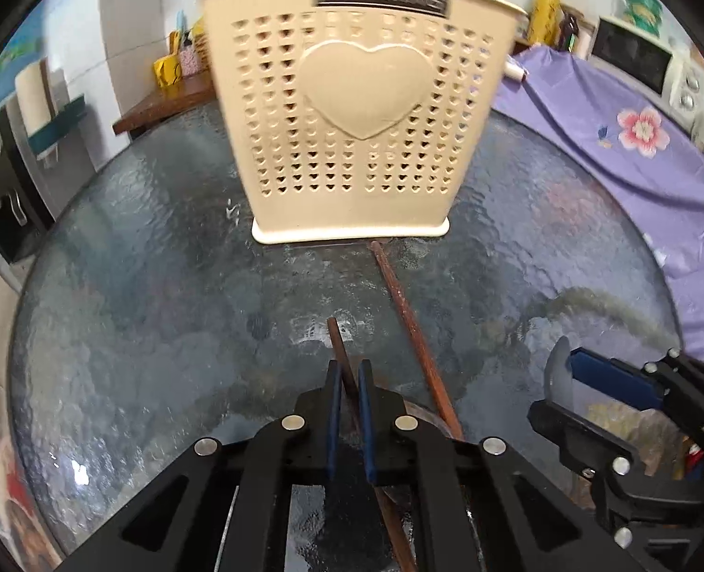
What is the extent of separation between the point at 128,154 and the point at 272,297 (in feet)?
1.205

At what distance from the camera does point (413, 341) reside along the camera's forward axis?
0.143m

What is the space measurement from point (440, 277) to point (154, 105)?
0.725 meters

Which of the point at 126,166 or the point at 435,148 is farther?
the point at 126,166

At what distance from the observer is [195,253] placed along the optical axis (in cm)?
17.3

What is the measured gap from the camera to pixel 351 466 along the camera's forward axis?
10.6cm

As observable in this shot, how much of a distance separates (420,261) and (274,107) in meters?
0.122

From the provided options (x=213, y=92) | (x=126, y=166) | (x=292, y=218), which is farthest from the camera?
(x=213, y=92)

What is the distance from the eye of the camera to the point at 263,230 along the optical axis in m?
0.172

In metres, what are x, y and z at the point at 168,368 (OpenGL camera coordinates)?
(-0.099, -0.044, -0.126)

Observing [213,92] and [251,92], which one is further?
[213,92]

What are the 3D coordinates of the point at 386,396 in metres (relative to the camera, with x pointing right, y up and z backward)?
(0.012, -0.039, -0.094)

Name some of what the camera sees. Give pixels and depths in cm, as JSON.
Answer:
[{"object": "cream utensil holder", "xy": [351, 122], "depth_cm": 11.6}]

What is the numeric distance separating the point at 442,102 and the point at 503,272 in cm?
11.8

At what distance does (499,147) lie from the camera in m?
0.300

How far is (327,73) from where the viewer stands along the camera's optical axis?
9.4 centimetres

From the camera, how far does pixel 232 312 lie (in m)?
0.148

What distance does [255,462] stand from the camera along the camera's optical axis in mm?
60
